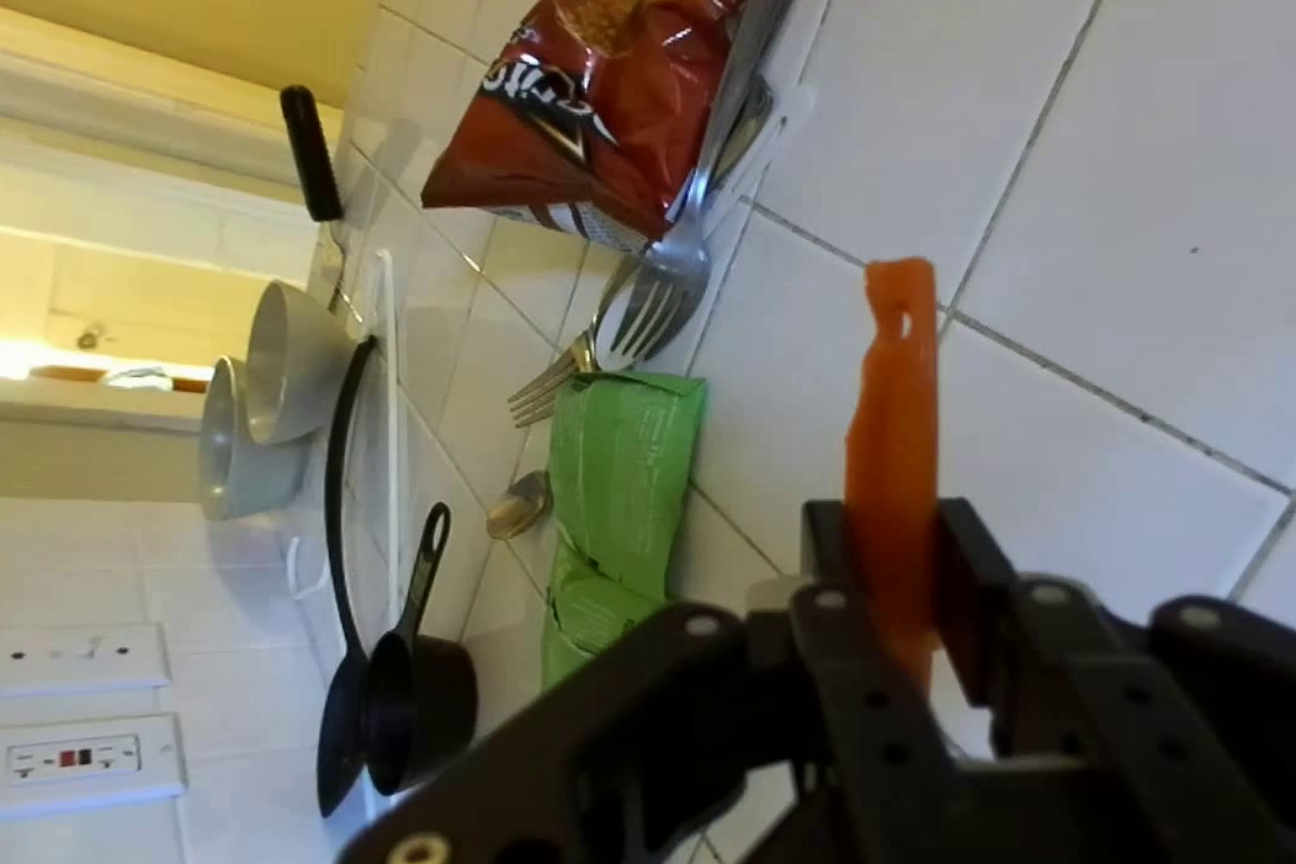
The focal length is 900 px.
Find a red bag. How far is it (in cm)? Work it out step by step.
Pixel: (572, 149)
Endpoints: (485, 75), (701, 136)
Size in the image = √((701 - 485)² + (136 - 75)²) = 224 px
True size ≈ 9.2 cm
Distance = focal length · true size / size in the image = 900 · 9.2 / 224 = 37.0 cm
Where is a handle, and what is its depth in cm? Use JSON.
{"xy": [298, 106], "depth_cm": 75.7}
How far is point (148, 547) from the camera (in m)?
0.766
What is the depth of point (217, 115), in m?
1.549
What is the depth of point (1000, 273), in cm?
27.4
